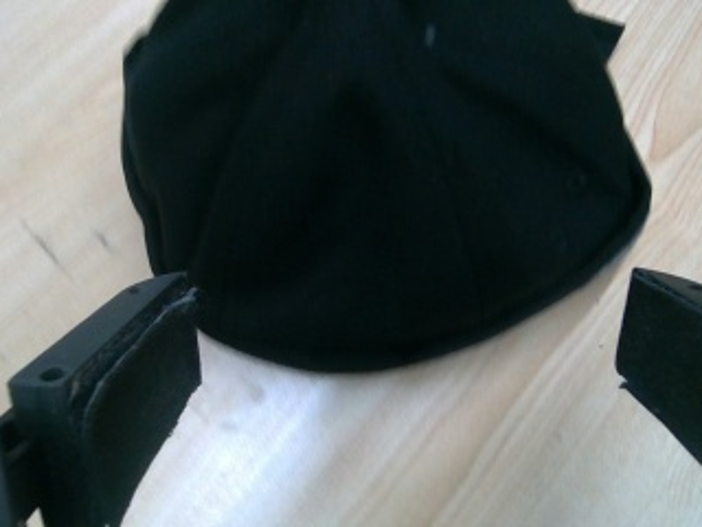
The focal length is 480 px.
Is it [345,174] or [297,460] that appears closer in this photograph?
[345,174]

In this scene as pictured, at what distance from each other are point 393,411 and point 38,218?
186 mm

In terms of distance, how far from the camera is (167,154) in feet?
0.514

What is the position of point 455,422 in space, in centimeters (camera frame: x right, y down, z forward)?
(4.0, 6.1, 18.1)

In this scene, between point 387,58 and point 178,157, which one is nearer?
point 387,58

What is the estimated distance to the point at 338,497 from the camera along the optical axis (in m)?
0.177

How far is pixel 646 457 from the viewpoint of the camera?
0.171 meters

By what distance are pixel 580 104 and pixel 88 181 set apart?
215mm

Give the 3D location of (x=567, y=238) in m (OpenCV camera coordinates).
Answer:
(0.079, -0.009, 0.172)

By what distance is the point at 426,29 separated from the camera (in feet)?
0.433

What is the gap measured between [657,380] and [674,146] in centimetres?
16.7

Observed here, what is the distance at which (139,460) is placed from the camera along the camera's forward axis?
0.242 ft

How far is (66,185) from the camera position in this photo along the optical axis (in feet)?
0.752

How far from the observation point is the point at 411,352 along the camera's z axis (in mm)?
180

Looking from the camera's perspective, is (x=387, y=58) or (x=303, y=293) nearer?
(x=387, y=58)

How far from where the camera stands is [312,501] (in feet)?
0.583

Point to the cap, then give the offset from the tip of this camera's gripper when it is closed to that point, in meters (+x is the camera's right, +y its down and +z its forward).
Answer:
[376,165], offset (-0.004, -0.036, 0.027)
